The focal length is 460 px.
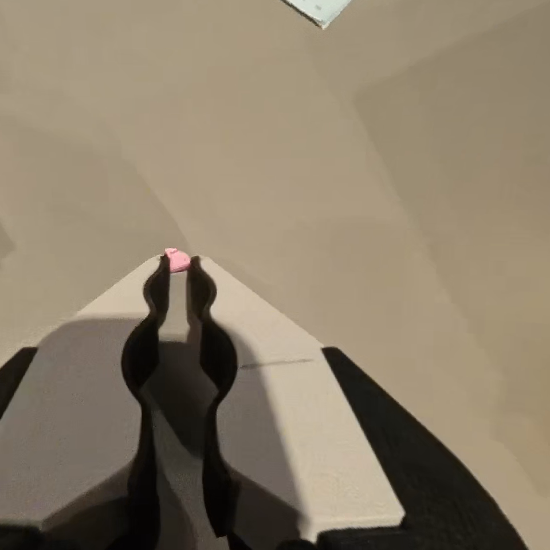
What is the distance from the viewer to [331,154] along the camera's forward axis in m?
0.19

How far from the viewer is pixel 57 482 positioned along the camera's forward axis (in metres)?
0.06

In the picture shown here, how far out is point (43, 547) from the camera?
0.177 feet

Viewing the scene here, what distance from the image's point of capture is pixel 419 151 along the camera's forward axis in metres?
0.20

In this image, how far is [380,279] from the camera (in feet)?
0.59

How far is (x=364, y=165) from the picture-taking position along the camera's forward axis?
0.637 ft

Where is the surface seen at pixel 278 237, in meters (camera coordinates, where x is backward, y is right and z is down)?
(-0.171, 0.000, -0.013)

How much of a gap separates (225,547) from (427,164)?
16.1cm

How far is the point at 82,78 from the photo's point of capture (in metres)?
0.17

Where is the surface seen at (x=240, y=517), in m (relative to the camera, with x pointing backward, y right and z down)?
(-0.070, -0.006, 0.038)

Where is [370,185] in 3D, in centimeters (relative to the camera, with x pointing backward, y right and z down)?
(-19.2, 3.4, -3.4)

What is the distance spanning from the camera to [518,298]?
0.20m

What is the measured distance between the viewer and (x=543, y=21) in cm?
25.6
